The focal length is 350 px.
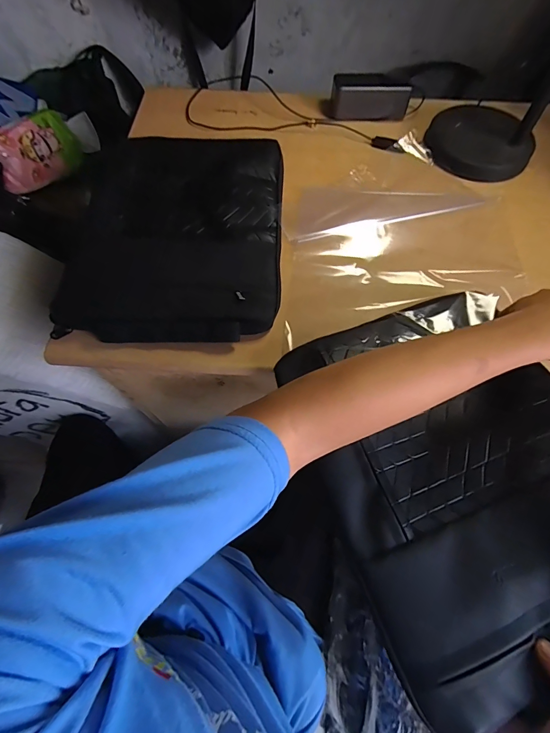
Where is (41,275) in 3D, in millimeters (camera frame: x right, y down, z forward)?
(-437, -171, 652)

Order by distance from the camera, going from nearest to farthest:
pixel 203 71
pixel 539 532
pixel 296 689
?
pixel 539 532 → pixel 296 689 → pixel 203 71

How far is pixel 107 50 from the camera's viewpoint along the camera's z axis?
39.16 inches

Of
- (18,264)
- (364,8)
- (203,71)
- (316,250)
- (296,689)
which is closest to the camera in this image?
(296,689)

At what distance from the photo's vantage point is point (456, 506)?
1.053 ft

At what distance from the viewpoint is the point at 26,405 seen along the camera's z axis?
0.668 meters

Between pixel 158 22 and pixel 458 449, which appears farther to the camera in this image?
pixel 158 22

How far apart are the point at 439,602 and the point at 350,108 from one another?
70.1 cm

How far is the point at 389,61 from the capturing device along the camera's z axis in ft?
3.432

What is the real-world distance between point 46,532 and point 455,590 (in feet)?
1.005

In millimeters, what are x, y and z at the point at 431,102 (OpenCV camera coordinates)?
(281, -472, 622)

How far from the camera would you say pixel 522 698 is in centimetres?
26.6

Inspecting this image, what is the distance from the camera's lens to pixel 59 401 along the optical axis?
0.680m

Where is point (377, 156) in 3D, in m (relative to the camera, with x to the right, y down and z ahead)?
(0.168, -0.343, 0.568)

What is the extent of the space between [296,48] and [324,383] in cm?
120.8

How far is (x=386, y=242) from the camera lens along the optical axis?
1.601 feet

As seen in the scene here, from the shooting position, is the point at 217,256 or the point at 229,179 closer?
the point at 217,256

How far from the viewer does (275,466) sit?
222mm

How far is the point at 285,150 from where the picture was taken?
0.570 m

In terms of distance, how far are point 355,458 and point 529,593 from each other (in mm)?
170

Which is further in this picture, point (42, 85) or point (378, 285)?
point (42, 85)

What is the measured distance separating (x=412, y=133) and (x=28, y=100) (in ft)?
3.719

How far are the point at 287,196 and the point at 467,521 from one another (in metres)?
0.475
